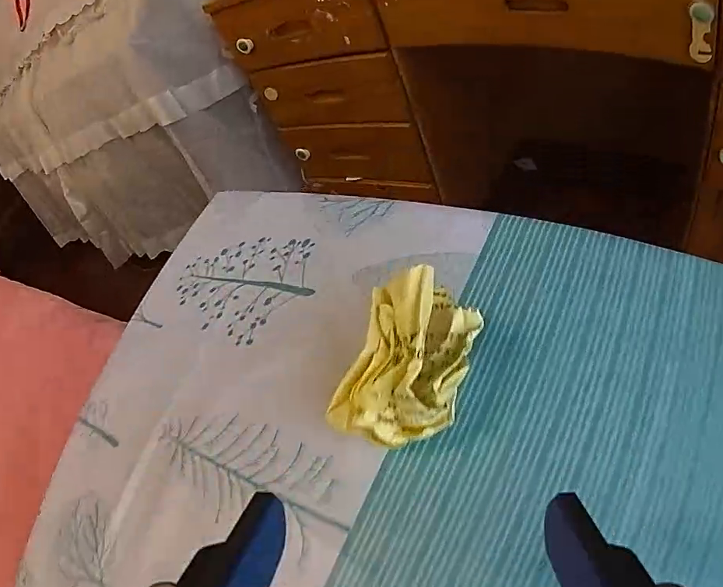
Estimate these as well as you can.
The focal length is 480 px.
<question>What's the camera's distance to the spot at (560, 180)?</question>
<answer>Measured from the camera, the spot at (560, 180) is 45.0 inches away.</answer>
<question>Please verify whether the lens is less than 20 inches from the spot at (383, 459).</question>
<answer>Yes</answer>
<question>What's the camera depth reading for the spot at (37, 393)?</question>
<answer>In this image, the depth of the spot at (37, 393) is roughly 22.8 inches.</answer>
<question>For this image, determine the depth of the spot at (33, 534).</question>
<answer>From where the picture was taken, the spot at (33, 534) is about 10.6 inches away.</answer>
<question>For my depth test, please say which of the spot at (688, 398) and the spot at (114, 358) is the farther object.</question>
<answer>Ranking the spot at (688, 398) and the spot at (114, 358) by depth, the farther comes out as the spot at (114, 358).</answer>
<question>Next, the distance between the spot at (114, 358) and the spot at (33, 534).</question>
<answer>The distance of the spot at (114, 358) from the spot at (33, 534) is about 6.2 inches.</answer>
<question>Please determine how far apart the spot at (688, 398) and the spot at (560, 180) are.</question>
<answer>The segment joining the spot at (688, 398) and the spot at (560, 180) has a length of 43.1 inches.</answer>
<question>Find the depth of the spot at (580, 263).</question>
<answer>The estimated depth of the spot at (580, 263) from the camera is 9.1 inches.</answer>
